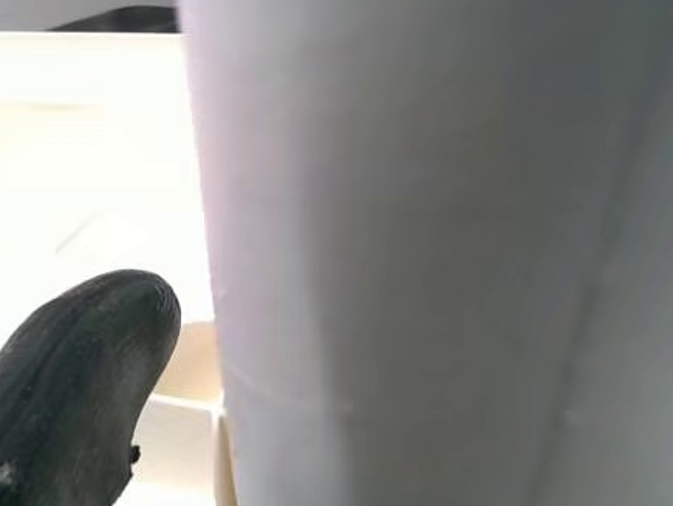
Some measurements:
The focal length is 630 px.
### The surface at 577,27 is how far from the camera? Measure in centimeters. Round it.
Estimated at 4 centimeters.

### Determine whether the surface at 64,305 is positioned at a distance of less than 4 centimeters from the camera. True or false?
False

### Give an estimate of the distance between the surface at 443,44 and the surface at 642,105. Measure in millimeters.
It comes to 15 millimeters.

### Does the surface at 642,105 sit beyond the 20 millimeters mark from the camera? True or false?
True

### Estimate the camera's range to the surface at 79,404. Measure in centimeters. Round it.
I'd estimate 6 centimeters.

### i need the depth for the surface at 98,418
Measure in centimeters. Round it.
About 7 centimeters from the camera.

